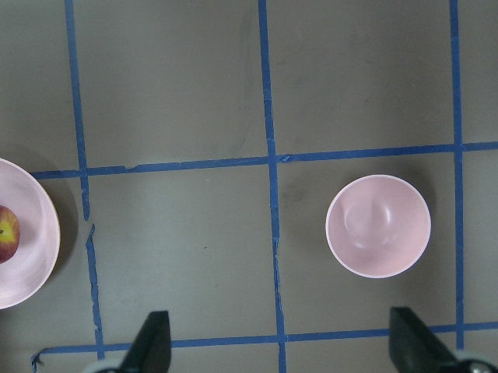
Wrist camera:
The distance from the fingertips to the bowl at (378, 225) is 33.5 cm.
